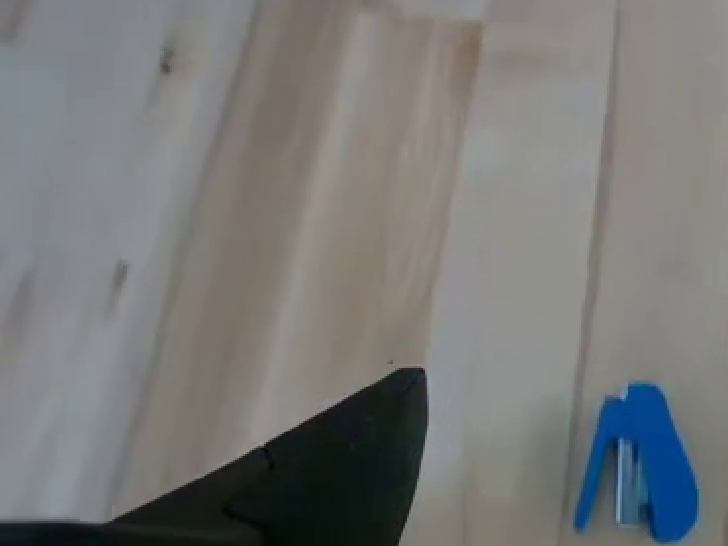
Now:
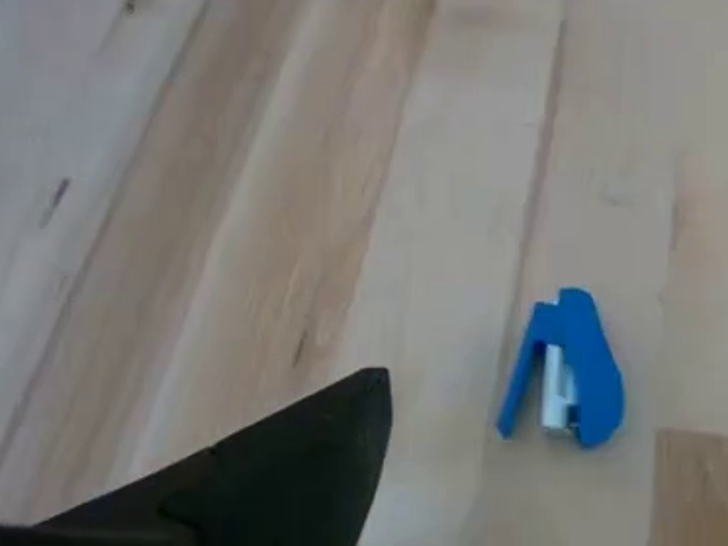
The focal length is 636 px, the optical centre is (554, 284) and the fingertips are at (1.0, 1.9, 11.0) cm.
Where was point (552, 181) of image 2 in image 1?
[611, 252]
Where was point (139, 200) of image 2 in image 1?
[199, 284]
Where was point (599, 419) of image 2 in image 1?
[675, 523]
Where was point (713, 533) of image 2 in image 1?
out of view
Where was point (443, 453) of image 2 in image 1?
[518, 542]
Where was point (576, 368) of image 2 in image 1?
[648, 464]
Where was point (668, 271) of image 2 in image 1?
out of view
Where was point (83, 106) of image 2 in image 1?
[131, 182]
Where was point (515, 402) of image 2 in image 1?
[590, 498]
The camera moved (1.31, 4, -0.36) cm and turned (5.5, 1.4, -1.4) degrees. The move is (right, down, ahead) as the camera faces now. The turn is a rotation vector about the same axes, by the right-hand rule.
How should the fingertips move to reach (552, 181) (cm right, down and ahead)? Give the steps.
In image 1: (611, 252)
Lens distortion: small
With the camera's turn undone = (611, 252) rotated by (-5.5, -1.4, 1.4) degrees = (595, 314)
Disparity in y = 314 - 181 = 133 px
Pixels from centre = 314 - 284 = 30 px
Depth = (focal length · move down - pixels from centre · move ahead) / disparity = (636 · 4 - 30 · (-0.36)) / 133 = (2544 - (-10.8)) / 133 = 2554.8 / 133 = 19.2 cm
Right of the camera = (x - centre x) · depth / focal length = (552 - 554) · 19.2 / 636 = -0.1 cm
Down from the camera = (y - centre y) · depth / focal length = (181 - 284) · 19.2 / 636 = -3.1 cm
Offset = (right, down, depth) - fingertips = (-0.1, -3.1, 19.2) - (1.0, 1.9, 11.0) = (-1.1, -5.0, 8.2) cm
Between the fingers? no
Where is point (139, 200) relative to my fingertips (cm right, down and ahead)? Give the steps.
In image 1: (199, 284)
Lens distortion: small
With the camera's turn undone = (199, 284) rotated by (-5.5, -1.4, 1.4) degrees = (176, 337)
Disparity in y = 337 - 200 = 137 px
Pixels from centre = 337 - 284 = 53 px
Depth = (focal length · move down - pixels from centre · move ahead) / disparity = (636 · 4 - 53 · (-0.36)) / 137 = (2544 - (-19.08)) / 137 = 2563.08 / 137 = 18.7 cm
Right of the camera = (x - centre x) · depth / focal length = (139 - 554) · 18.7 / 636 = -12.2 cm
Down from the camera = (y - centre y) · depth / focal length = (200 - 284) · 18.7 / 636 = -2.5 cm
Offset = (right, down, depth) - fingertips = (-12.2, -2.5, 18.7) - (1.0, 1.9, 11.0) = (-13.2, -4.4, 7.7) cm
Between the fingers? no
